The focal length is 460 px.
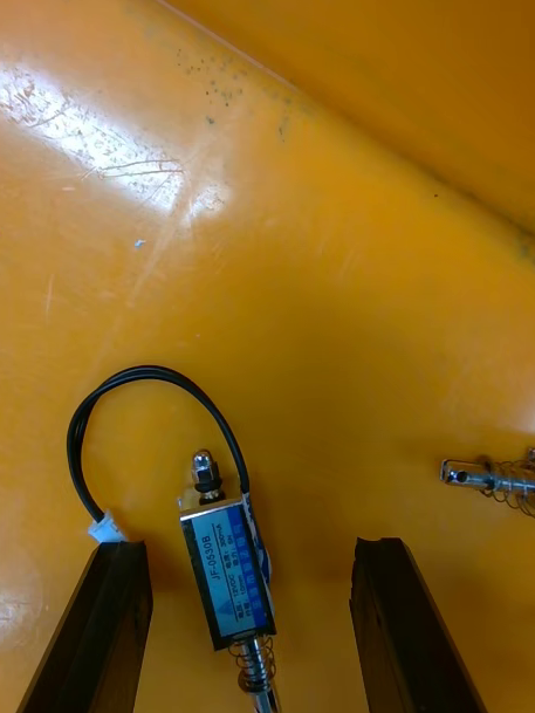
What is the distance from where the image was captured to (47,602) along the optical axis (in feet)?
0.35

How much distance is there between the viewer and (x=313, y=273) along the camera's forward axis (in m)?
0.10

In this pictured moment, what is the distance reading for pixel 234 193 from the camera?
100 mm

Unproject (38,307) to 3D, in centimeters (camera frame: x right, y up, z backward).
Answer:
(-5.0, 1.1, -9.9)

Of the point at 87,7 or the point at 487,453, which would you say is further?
the point at 487,453

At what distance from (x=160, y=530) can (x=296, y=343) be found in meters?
0.05

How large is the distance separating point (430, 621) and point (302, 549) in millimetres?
38

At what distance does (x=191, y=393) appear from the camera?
10.5cm

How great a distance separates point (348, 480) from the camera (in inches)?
4.40

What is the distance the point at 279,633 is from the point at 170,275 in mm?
91

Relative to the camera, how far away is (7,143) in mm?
94

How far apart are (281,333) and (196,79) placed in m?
0.06

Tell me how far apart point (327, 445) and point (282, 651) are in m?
0.05

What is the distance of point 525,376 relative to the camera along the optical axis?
113mm

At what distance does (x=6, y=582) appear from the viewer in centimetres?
10.6

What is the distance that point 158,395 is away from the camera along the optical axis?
104mm

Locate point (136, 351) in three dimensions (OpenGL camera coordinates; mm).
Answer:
(-29, 1, -102)

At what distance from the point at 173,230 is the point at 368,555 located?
0.261 ft

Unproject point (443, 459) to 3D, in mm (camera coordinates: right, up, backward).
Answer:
(43, -25, -113)

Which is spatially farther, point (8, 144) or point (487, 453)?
point (487, 453)
